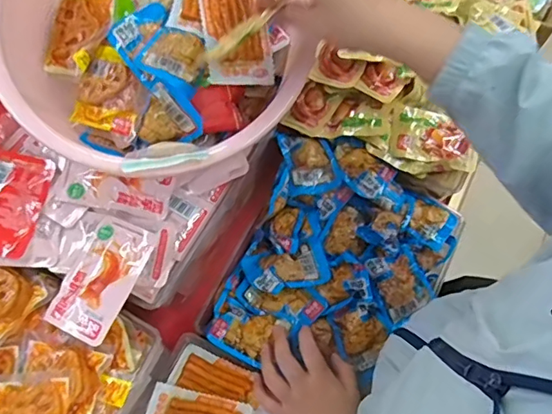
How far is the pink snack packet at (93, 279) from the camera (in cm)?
53.9
